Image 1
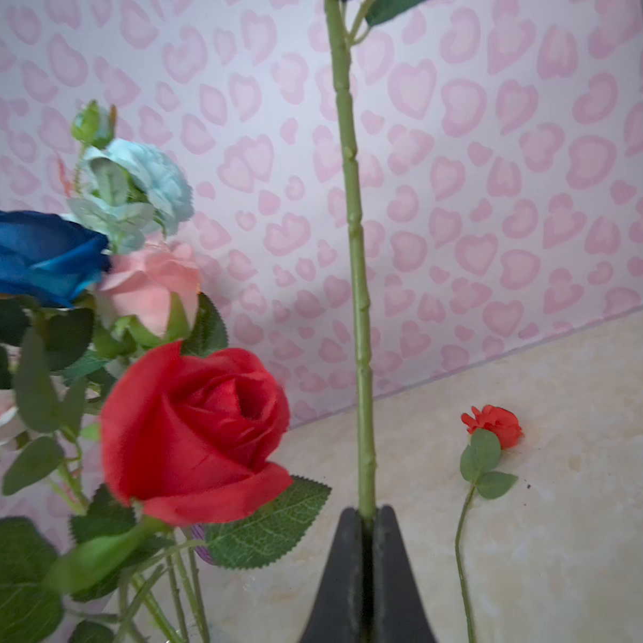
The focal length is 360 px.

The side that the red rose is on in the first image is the left.
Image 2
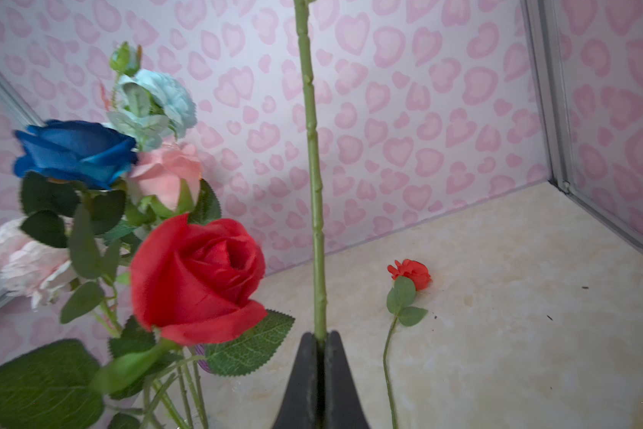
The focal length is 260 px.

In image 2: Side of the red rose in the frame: left.
